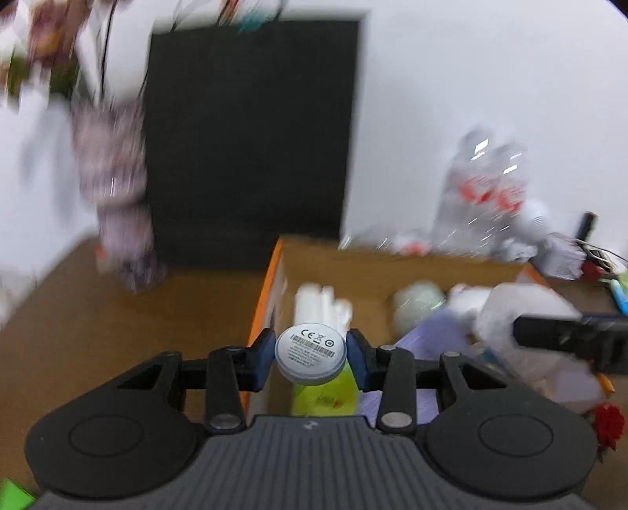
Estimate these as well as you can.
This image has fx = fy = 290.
i need the depth for the spot at <77, 316>
A) 41.5 centimetres
B) 26.7 centimetres
B
I need to know: is the round white puck at <310, 353> nearer the camera than the purple cloth at <431, 334> is?
A) Yes
B) No
A
Find out if the green packet at <325, 396> is farther than 8.6 centimetres from the camera
A) No
B) Yes
B
How far off is the orange cardboard box at <267, 297> from whoever took this picture?
A) 16.1 centimetres
B) 23.3 centimetres
B
Is the spot at <238, 270> nearer to the camera than the spot at <437, 231>, or the other way round?
A) the spot at <437, 231>
B) the spot at <238, 270>
B
